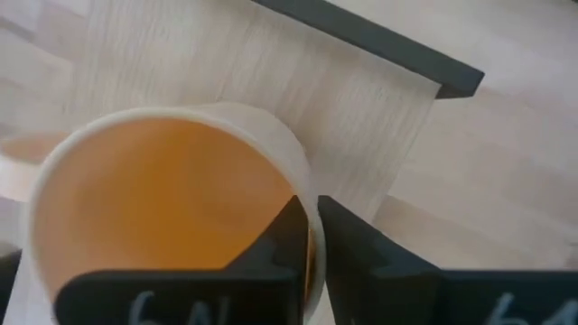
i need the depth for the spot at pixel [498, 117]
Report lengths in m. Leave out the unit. 0.295
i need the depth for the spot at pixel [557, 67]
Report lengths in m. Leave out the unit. 0.283
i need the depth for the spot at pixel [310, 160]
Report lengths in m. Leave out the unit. 0.172
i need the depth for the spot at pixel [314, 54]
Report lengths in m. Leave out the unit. 0.163
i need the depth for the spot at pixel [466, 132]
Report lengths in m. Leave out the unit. 0.299
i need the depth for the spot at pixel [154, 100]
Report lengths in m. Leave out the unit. 0.172
